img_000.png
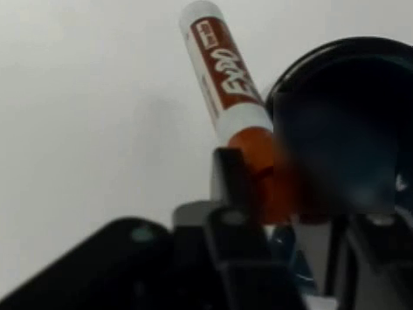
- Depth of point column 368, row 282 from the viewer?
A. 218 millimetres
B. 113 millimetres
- B
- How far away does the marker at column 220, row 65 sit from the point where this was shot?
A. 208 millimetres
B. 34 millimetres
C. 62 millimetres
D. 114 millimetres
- A
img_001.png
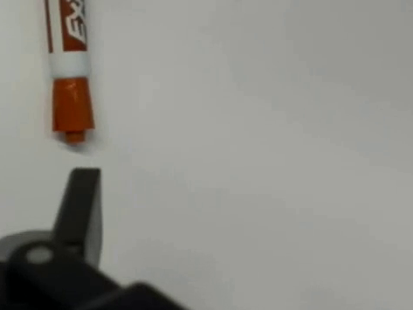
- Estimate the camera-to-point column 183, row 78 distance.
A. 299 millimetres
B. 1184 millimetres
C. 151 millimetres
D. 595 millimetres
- A
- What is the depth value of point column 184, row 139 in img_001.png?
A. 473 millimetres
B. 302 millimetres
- B
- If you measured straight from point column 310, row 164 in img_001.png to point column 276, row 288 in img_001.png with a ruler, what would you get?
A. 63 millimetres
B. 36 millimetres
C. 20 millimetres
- A
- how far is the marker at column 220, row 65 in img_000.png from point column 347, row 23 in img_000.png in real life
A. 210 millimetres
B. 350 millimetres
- A
